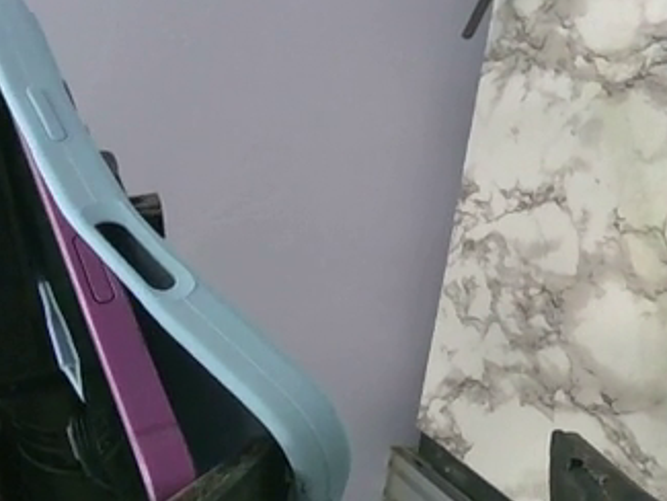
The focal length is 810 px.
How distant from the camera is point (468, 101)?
0.780 meters

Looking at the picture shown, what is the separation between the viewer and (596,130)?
0.550 meters

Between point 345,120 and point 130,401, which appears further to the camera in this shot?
point 345,120

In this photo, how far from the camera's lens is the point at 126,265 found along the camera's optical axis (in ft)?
0.468

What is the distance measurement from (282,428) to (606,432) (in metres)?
0.403

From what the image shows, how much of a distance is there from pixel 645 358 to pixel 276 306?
378 mm

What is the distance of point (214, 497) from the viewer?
0.361 ft

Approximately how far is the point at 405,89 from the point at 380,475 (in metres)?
0.375

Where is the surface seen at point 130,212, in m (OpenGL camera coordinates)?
(-0.036, 0.006, -0.154)

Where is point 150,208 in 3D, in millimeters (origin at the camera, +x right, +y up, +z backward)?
(-71, 16, -333)

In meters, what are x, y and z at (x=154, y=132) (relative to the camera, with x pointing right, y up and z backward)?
(-0.147, 0.097, -0.716)

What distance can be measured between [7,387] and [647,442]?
1.130ft

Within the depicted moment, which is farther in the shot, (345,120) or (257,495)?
(345,120)

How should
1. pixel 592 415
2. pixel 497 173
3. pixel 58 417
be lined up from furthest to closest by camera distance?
pixel 497 173
pixel 592 415
pixel 58 417

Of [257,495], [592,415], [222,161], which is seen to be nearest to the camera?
[257,495]

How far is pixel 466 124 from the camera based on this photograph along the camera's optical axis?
0.782 m

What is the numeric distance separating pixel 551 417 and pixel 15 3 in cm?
44.4

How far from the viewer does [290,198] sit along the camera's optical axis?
74.8cm

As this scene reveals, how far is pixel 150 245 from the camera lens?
0.487ft

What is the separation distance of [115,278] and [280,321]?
0.612 m

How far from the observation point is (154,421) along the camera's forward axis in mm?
132

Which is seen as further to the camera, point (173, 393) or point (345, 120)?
point (345, 120)

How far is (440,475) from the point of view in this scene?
0.699 meters
